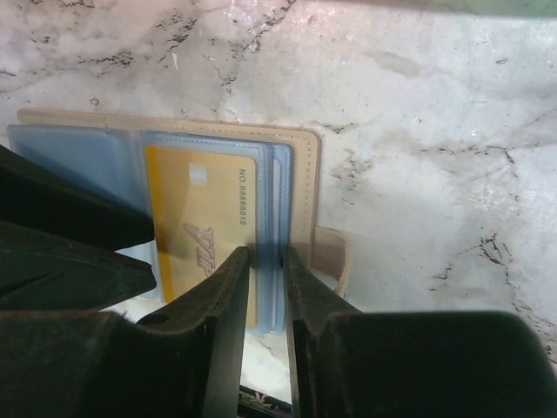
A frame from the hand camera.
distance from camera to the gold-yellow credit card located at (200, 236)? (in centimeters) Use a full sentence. The estimated depth of the gold-yellow credit card located at (200, 236) from the camera is 15.9 centimetres.
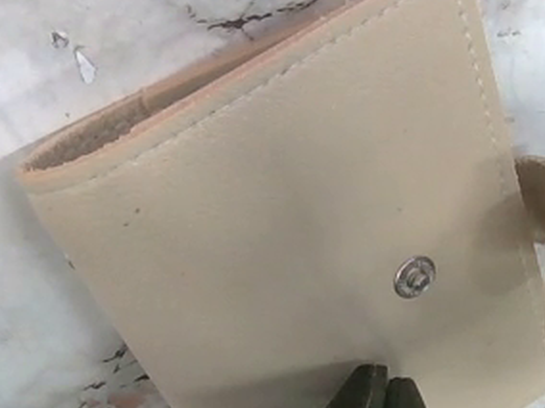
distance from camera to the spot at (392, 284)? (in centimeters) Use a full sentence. The estimated depth of the spot at (392, 284) from the camera is 13.6 centimetres.
